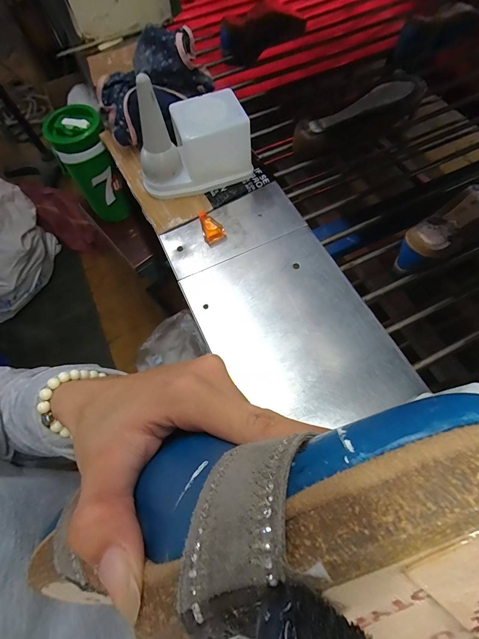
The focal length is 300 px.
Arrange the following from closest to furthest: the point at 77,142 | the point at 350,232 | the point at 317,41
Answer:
1. the point at 350,232
2. the point at 77,142
3. the point at 317,41

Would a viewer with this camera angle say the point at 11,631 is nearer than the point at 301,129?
Yes

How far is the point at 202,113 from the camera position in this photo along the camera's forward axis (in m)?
0.47

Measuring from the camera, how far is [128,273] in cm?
142.7

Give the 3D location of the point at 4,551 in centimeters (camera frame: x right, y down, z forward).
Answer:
(-14.3, 14.1, 18.2)

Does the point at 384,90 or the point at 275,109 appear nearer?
the point at 384,90

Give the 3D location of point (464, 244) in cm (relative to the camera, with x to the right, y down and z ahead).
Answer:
(36.1, -12.0, 47.9)

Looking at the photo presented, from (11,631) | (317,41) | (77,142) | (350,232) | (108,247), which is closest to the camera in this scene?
(11,631)

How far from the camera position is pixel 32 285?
50.93 inches

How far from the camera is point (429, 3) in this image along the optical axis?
37.05 inches

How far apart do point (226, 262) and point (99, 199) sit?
467 mm

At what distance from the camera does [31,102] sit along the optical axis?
1839mm

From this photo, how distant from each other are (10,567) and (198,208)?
19.57 inches

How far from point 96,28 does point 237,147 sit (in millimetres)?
585

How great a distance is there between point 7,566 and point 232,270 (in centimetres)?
40.0

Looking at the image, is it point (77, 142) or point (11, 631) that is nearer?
point (11, 631)

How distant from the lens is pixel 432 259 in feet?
1.57

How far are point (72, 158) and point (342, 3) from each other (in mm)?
1019

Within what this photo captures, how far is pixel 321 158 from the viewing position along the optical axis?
625 millimetres

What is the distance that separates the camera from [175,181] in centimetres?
51.7

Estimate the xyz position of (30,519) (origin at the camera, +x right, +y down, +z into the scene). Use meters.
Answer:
(-0.144, 0.138, 0.205)

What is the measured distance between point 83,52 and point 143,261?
570 millimetres

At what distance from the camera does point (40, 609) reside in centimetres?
19.4
